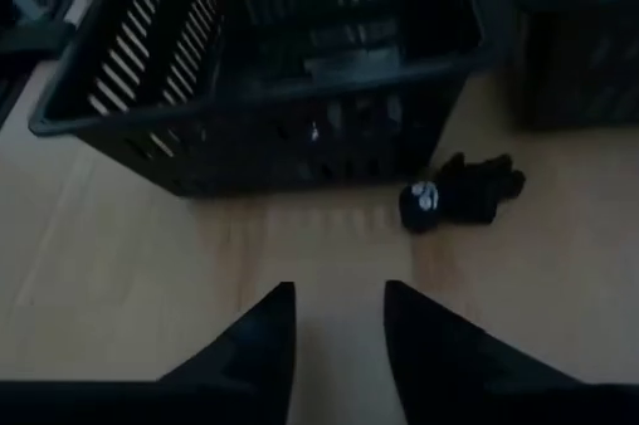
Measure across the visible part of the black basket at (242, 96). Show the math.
Real size ~ 10.2 cm
Edge pixels: (42, 98), (457, 98)
Apparent size = 457 - 42 = 415 px
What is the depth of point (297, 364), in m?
0.110
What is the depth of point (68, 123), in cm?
9.8
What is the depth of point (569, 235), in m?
0.110
